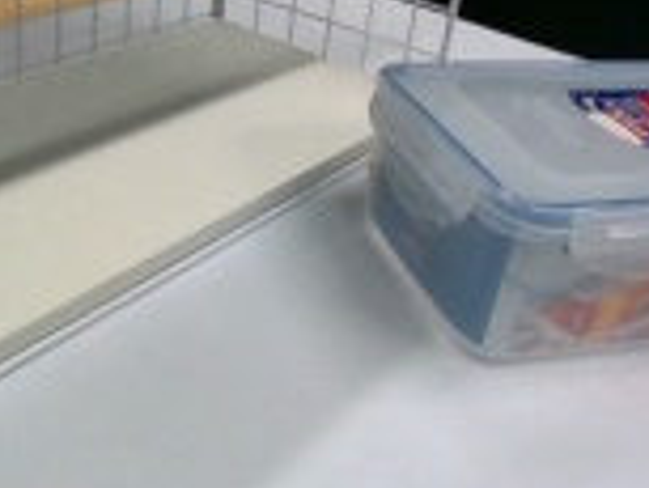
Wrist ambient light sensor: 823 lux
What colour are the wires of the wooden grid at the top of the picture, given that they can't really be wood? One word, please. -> Grey
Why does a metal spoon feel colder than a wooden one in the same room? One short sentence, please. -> Metal conducts heat away from your hand faster than wood does.
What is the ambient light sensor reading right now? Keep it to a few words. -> 823 lux
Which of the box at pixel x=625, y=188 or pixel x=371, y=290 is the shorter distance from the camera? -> box at pixel x=625, y=188
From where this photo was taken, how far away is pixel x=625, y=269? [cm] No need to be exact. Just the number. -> 32
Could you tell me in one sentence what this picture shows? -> A clear plastic container with a bluish lid and clip-down sides sits on a white surface, next to a cream and grey flat-based item with a wire grid behind it.
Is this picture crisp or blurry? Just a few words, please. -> Rather soft and blurry
